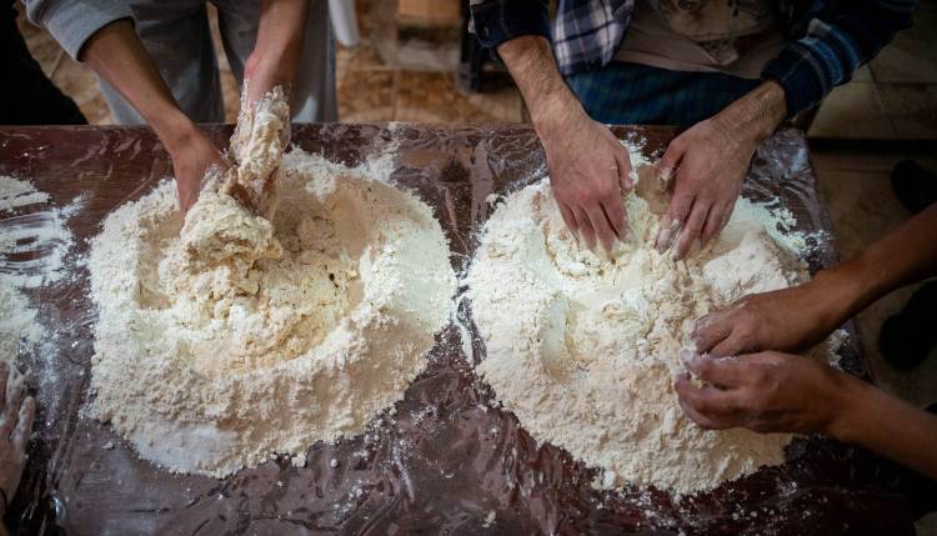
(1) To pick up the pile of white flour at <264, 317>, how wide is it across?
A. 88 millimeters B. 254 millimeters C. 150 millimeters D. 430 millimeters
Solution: D
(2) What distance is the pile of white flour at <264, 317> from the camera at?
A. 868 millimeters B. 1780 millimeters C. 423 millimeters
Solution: A
